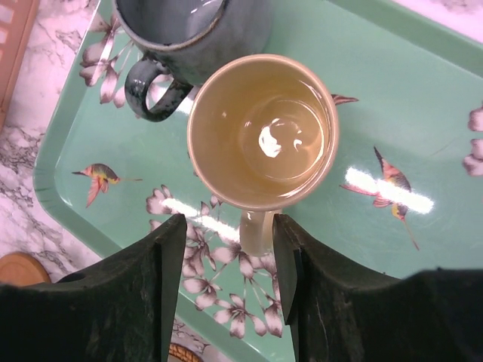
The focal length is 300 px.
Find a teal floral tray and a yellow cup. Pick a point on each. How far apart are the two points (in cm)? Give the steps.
Teal floral tray: at (410, 156), depth ≈ 22.1 cm
Yellow cup: at (264, 121), depth ≈ 22.0 cm
Gap across the image ≈ 11.2 cm
Depth gap = 22.1 - 22.0 = 0.1 cm
Distance = √(gap across the image² + depth gap²) = √(11.2² + 0.1²) = 11.2 cm
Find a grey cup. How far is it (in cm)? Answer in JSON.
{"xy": [189, 28], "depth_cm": 24.6}
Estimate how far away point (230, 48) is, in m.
0.182
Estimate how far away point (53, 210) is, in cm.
30.7
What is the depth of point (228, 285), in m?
0.273
